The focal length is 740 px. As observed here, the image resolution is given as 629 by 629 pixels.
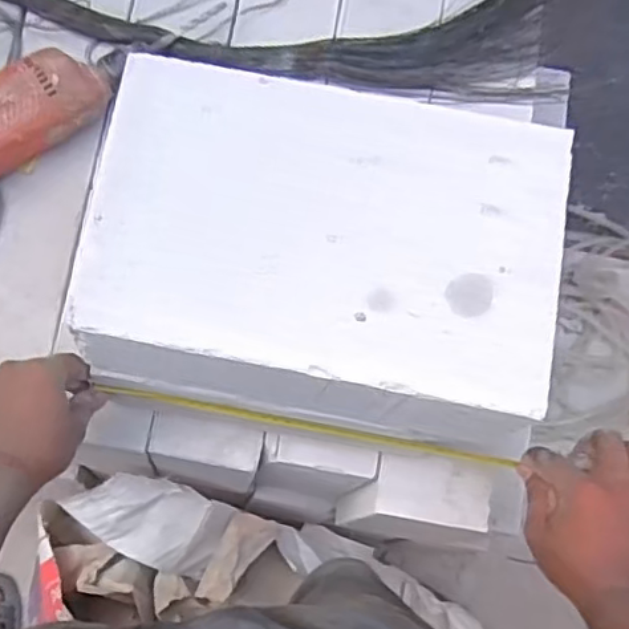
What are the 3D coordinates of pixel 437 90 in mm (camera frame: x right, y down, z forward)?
(112, -209, 771)

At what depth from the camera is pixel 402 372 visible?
1.547 feet

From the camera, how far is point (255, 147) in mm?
500

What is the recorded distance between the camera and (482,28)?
2.578ft

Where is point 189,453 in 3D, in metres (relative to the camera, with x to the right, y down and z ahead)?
(-0.112, 0.123, 0.636)

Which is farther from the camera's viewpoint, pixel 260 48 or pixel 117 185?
pixel 260 48

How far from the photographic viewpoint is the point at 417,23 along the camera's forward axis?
0.798 meters

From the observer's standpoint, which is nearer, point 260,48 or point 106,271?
point 106,271

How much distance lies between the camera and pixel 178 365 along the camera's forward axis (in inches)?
20.81

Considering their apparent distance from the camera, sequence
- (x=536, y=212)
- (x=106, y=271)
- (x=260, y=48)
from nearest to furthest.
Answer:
1. (x=106, y=271)
2. (x=536, y=212)
3. (x=260, y=48)

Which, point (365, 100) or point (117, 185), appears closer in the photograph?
point (117, 185)

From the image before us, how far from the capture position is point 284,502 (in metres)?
0.844

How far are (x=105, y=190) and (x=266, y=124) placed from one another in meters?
0.114

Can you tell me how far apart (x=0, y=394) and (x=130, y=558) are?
39.0cm

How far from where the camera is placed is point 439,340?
483 millimetres

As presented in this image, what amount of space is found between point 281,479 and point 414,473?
233 millimetres

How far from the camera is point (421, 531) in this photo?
1.165 metres

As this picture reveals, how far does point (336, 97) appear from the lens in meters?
0.518

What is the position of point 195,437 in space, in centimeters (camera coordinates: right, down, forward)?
(-10.5, 10.9, 63.5)

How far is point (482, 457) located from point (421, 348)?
166 millimetres

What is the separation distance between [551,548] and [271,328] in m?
0.255

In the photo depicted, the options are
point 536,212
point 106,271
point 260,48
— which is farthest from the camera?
point 260,48

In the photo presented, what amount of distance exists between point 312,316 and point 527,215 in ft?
0.498
